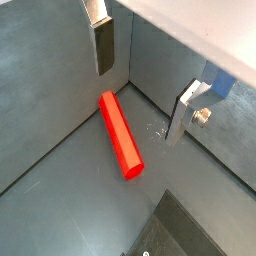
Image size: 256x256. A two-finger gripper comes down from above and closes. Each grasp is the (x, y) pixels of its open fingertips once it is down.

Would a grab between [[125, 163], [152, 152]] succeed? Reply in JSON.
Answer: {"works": false, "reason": "finger_hits_object"}

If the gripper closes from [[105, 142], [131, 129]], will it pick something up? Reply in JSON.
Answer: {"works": true}

